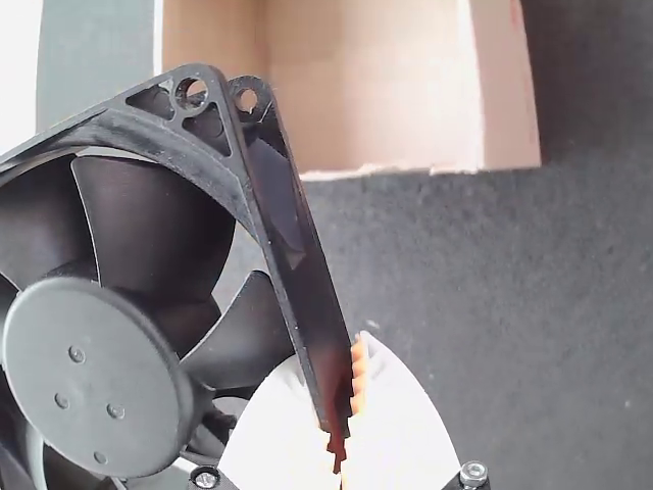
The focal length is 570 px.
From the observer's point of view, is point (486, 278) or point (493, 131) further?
point (486, 278)

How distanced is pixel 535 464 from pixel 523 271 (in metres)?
0.111

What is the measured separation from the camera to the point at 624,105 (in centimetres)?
22.8

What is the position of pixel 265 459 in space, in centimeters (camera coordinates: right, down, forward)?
(-1.3, 3.9, 10.3)

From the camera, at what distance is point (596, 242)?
245 millimetres

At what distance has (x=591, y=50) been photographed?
232 millimetres

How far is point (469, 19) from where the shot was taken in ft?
0.593

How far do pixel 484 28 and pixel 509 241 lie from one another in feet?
0.381

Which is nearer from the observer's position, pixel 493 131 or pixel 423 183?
pixel 493 131

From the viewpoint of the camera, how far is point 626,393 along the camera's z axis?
24.3cm

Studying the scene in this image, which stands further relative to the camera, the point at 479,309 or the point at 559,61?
the point at 479,309

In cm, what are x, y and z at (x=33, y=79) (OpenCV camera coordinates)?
(-35.6, -21.1, 54.0)

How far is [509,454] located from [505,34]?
8.70 inches

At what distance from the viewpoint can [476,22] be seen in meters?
0.186

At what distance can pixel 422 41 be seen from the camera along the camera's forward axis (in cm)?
27.9

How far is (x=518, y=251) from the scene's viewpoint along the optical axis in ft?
0.884

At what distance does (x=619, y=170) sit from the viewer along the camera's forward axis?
0.767ft

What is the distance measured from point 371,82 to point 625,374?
209 millimetres

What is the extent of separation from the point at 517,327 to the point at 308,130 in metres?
0.165

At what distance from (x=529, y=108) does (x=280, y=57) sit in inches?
6.50

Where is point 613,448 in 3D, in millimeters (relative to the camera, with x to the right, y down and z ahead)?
(150, 103, 249)
